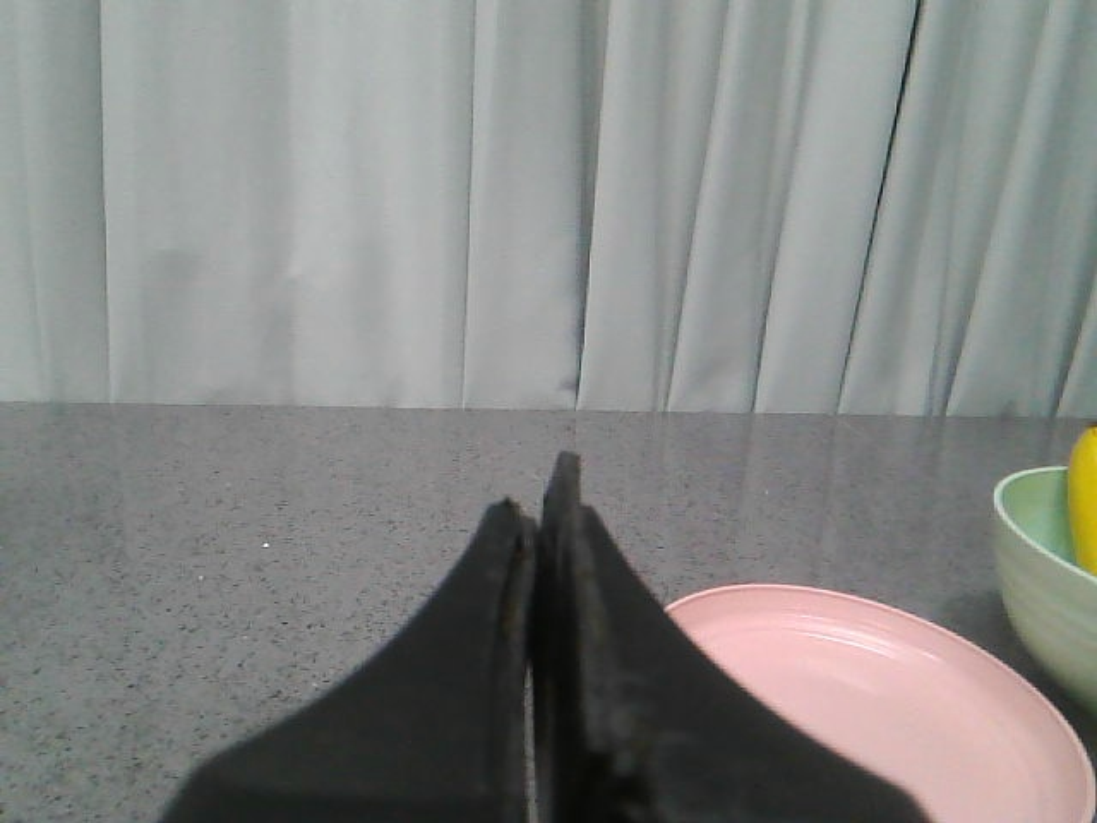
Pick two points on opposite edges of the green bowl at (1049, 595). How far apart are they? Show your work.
Physical span: about 12.6 cm
Edges: (1027, 469), (1069, 692)
Span in pixels = sqrt((1069 - 1027)^2 + (692 - 469)^2) = 227 px
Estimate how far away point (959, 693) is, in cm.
41.9
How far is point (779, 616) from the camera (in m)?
0.468
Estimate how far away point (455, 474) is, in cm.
66.9
